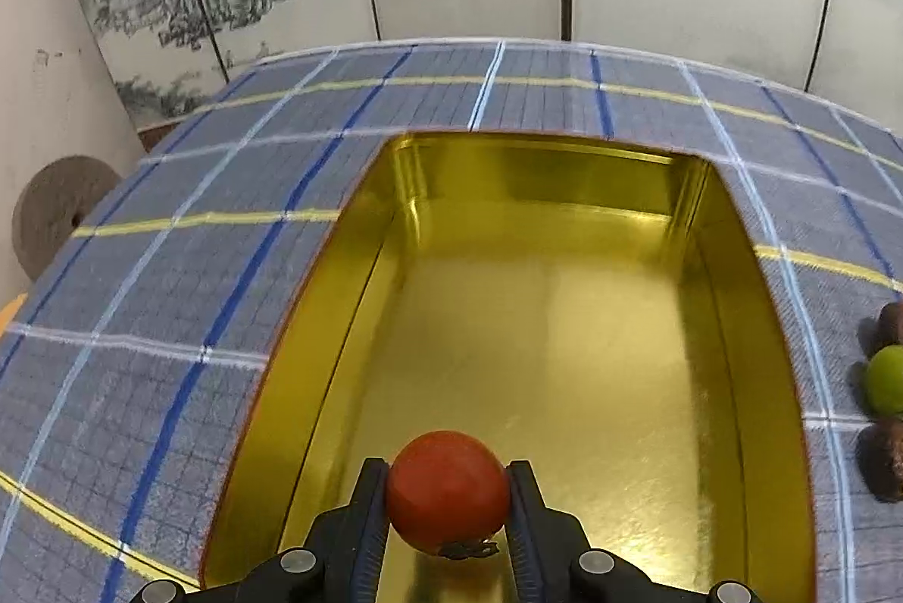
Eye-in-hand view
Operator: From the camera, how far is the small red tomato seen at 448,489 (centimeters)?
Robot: About 10.3 centimeters from the camera.
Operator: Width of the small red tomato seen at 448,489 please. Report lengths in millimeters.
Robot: Roughly 29 millimeters.
